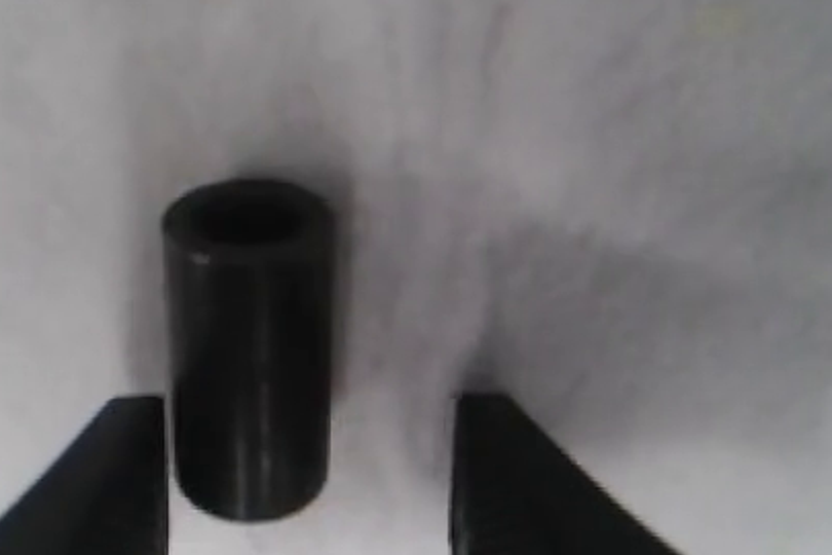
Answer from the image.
Input: What width must the gripper clear to close on the smooth black cylindrical sleeve, in cm? Number only.
Output: 1.7
Input: What's the overall length of the smooth black cylindrical sleeve, in cm? Number only.
Output: 3.8
